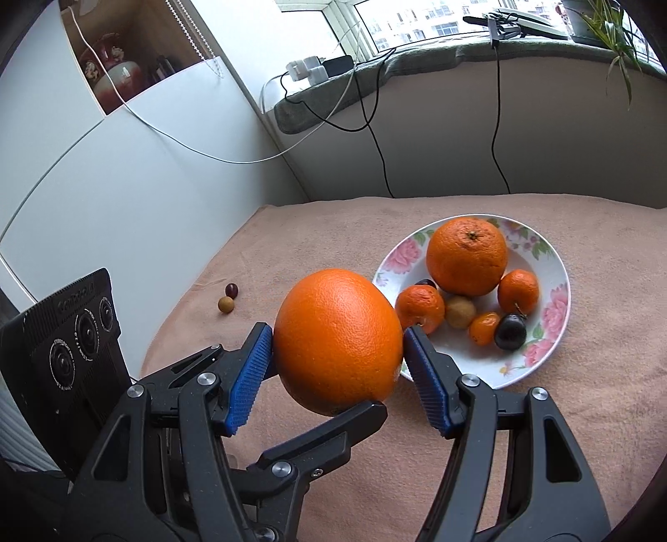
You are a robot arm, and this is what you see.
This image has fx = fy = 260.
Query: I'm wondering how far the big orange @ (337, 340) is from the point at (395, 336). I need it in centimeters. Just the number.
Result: 2.8
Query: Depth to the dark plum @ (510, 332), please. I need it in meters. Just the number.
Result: 0.142
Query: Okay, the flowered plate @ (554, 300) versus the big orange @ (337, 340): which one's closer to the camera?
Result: big orange
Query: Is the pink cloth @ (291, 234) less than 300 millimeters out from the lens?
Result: nope
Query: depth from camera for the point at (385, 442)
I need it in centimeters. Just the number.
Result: 15.5
